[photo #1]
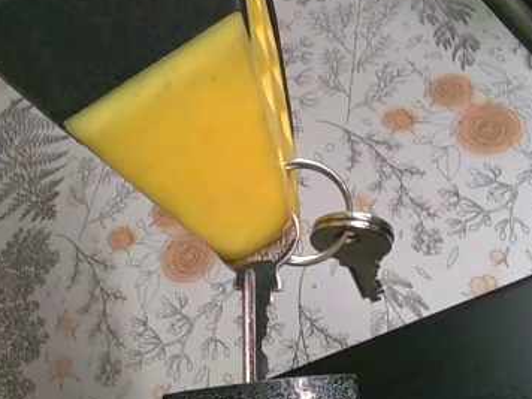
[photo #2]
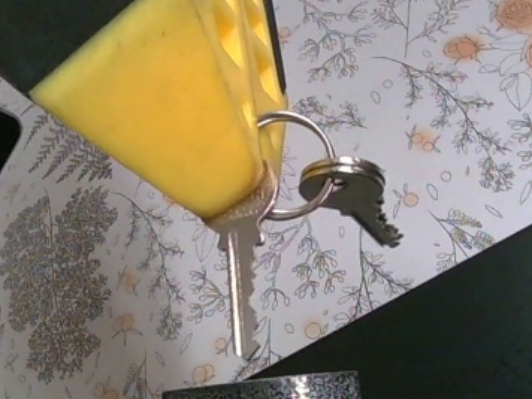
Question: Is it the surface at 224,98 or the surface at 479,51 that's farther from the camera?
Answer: surface at 479,51

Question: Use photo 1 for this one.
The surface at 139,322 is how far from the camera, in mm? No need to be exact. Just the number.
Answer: 355

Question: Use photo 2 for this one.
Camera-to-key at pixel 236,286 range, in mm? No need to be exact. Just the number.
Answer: 105

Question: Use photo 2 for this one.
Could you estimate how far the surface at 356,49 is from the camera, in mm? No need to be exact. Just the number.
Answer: 394

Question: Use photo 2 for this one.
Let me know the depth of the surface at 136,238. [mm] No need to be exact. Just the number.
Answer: 389

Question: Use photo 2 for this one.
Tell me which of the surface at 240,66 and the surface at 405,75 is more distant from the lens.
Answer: surface at 405,75

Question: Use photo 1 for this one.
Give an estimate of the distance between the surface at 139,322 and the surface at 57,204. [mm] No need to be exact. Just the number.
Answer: 133

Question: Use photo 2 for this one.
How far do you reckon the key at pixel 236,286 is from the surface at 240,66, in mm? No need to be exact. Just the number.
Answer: 41

